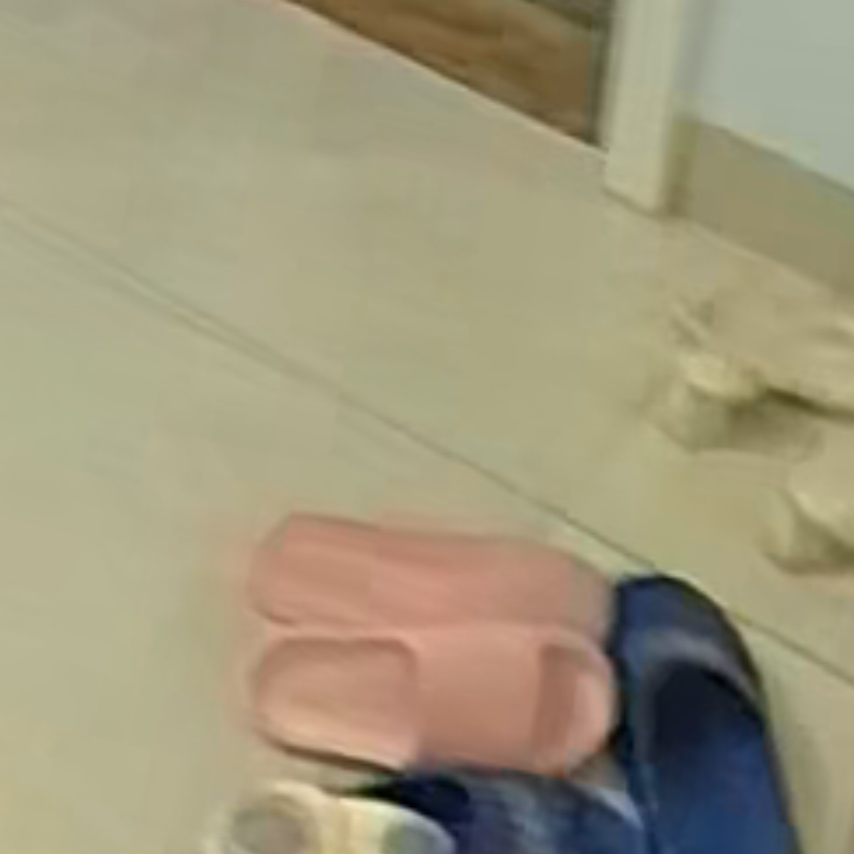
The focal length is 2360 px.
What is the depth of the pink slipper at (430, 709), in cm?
152.3
